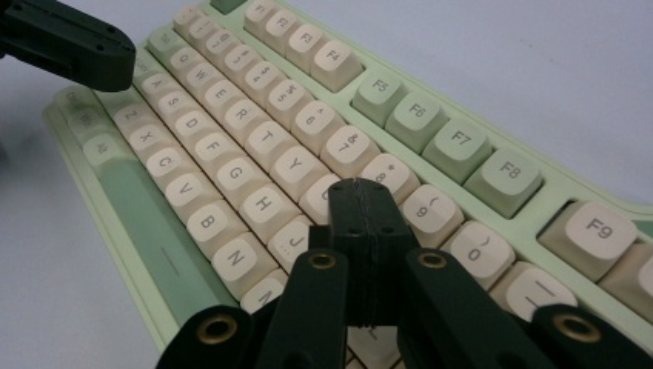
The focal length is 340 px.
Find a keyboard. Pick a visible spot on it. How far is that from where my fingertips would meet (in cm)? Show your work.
Where the fingertips would meet: pixel (352, 203), depth ≈ 11.2 cm
Keyboard: pixel (265, 111), depth ≈ 15.0 cm
Forward = object depth - fingertip depth = 15.0 - 11.2 = 3.8 cm
Right of the fingertips ≈ -3.6 cm
Down from the fingertips ≈ -3.9 cm
Total distance = √(forward² + right² + down²) = √(3.8² + (-3.6)² + (-3.9)²) = 6.5 cm
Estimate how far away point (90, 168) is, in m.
0.152
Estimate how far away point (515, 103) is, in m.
0.167
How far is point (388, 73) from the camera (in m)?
0.135
